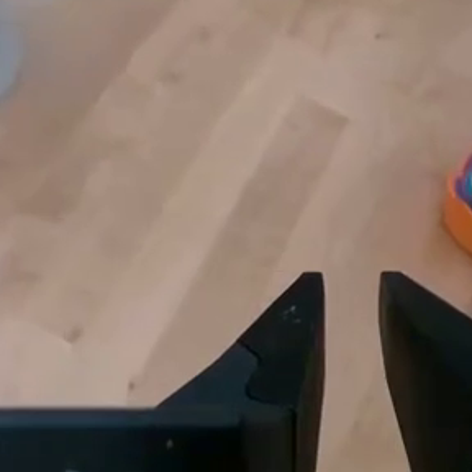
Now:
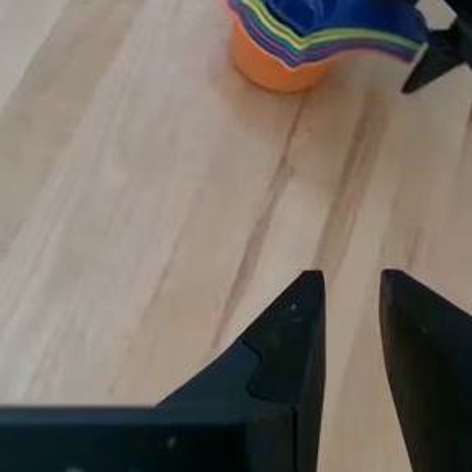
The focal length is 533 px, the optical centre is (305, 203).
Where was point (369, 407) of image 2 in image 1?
out of view
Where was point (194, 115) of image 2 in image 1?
[390, 242]
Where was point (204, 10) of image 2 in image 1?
[399, 137]
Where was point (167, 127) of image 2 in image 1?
[366, 253]
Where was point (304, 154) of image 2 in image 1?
out of view
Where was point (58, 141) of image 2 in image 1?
[267, 265]
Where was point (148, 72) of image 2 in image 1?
[348, 199]
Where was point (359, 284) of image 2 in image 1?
out of view
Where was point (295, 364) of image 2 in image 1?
on the gripper
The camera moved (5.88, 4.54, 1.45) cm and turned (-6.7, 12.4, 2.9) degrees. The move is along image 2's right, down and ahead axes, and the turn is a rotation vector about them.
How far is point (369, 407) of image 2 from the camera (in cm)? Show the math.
In image 1: out of view, so can't triangulate
Depth ≈ 36.3 cm
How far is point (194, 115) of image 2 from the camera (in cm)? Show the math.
In image 1: (390, 242)
Lens distortion: small
Without the rotation = (390, 242) rotated by (6.7, -12.4, -2.9) degrees = (274, 178)
Shift in x = 274 - 194 = 80 px
Pixels from centre = 274 - 305 = -31 px
Depth = (focal length · move right - pixels from centre · move ahead) / shift = (533 · 5.88 - (-31) · 1.45) / 80 = (3134.04 - (-44.95)) / 80 = 3178.99 / 80 = 39.7 cm
